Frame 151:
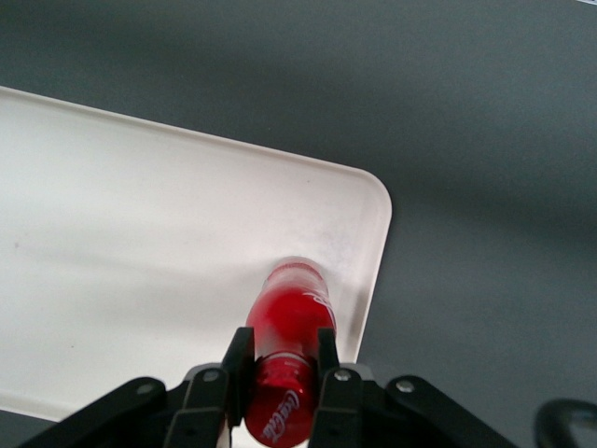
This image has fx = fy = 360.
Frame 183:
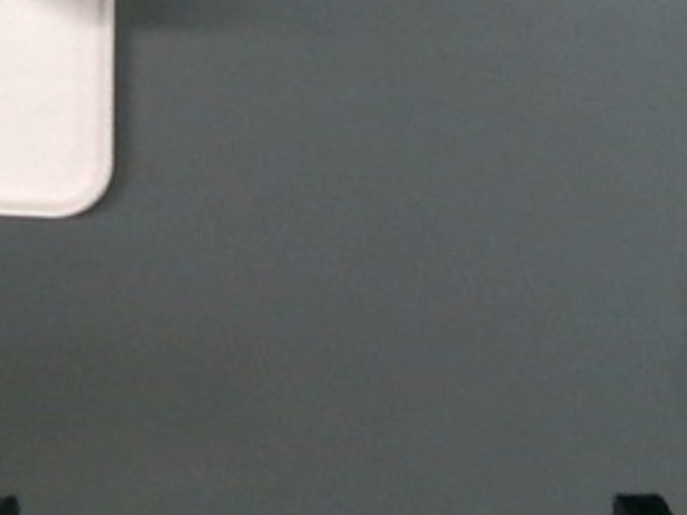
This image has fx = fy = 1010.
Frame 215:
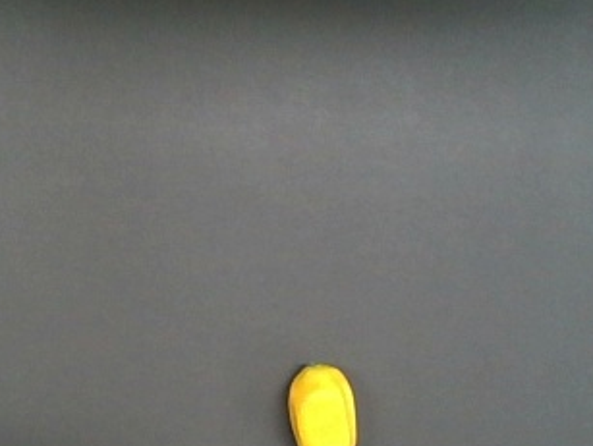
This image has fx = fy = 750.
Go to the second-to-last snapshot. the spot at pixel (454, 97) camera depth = 22.8 inches
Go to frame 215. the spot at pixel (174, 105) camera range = 23.5 inches
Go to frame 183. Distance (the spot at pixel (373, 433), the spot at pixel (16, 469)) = 8.6 inches
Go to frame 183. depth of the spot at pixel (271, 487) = 25.2 inches
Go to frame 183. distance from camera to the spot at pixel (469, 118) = 23.0 inches
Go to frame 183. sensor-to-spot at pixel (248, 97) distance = 22.7 inches
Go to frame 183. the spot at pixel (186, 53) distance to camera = 22.4 inches
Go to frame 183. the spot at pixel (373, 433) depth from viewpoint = 24.9 inches
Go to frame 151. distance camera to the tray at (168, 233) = 12.1 inches
